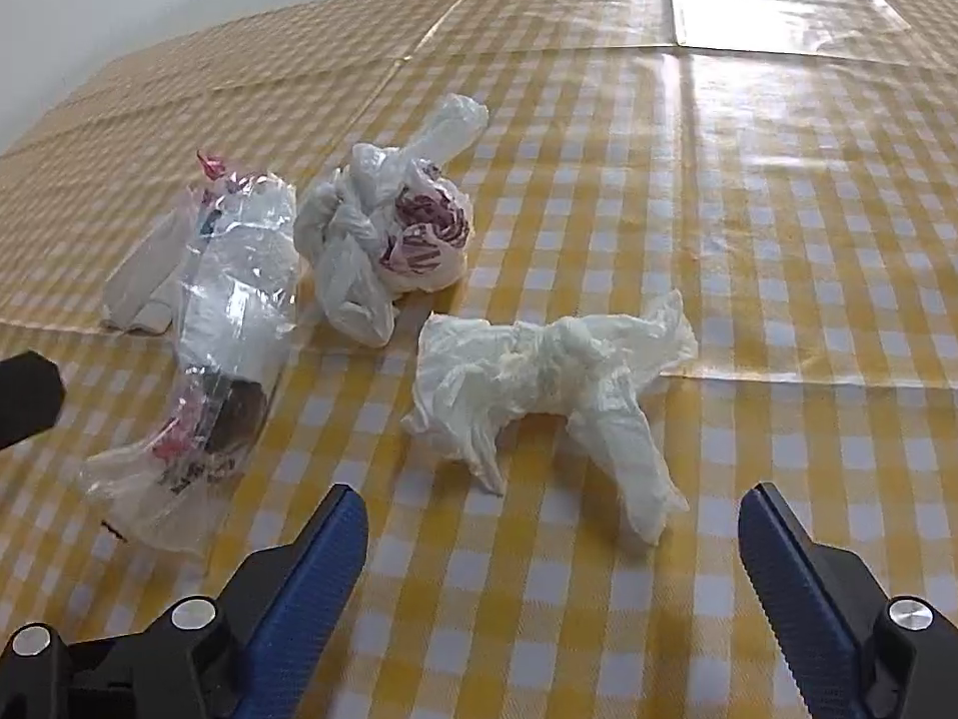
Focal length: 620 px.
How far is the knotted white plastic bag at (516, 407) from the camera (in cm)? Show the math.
Real span ≈ 6.1 cm
Opposite edges: (414, 401), (644, 415)
Apparent span = √((644 - 414)² + (415 - 401)²) = 230 px
Depth = focal length × real span / apparent span = 620 × 6.1 / 230 = 16.4 cm
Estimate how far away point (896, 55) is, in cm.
35.5
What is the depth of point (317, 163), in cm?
30.9
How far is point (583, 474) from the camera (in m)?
0.17
